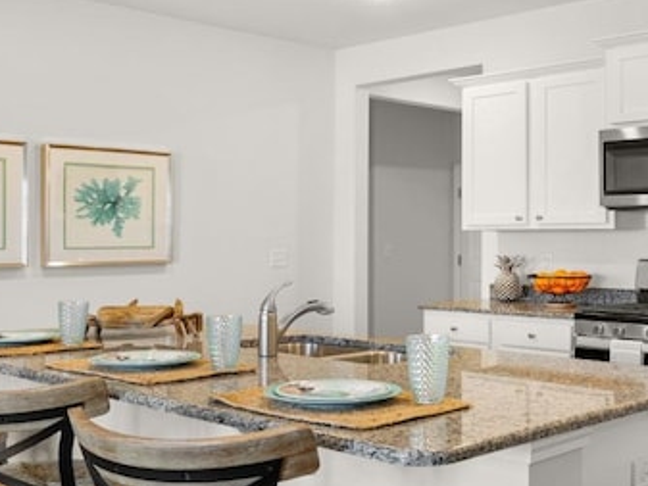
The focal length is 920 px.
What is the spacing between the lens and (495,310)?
4900 millimetres

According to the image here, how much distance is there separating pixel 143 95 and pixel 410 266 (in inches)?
131

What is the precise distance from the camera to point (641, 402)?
196 cm

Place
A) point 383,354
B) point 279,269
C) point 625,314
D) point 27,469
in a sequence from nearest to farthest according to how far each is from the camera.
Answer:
point 27,469, point 383,354, point 625,314, point 279,269

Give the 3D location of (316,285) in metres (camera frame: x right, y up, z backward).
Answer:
(-0.05, -0.30, -6.51)

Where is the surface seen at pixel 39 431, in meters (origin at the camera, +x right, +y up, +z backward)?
(-0.65, -0.44, -2.19)

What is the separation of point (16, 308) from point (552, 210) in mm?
2941

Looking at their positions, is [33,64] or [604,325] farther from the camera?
[33,64]

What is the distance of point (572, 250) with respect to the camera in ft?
17.2

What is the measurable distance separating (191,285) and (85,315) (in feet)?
8.75

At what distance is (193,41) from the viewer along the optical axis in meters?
5.81

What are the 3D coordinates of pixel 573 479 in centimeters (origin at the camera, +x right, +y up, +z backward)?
(50, -48, -182)

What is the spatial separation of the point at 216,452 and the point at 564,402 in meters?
0.80

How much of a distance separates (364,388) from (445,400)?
182 millimetres

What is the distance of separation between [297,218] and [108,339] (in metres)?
3.16

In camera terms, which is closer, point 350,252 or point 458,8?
point 458,8

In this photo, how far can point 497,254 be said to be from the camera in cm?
563

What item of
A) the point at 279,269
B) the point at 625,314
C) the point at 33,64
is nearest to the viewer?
the point at 625,314

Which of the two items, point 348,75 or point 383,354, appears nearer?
point 383,354

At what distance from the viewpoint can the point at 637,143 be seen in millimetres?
4459

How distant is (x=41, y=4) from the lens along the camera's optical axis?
5.18 m

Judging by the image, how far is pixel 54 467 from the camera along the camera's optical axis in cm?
245

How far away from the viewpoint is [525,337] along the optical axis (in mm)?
4709
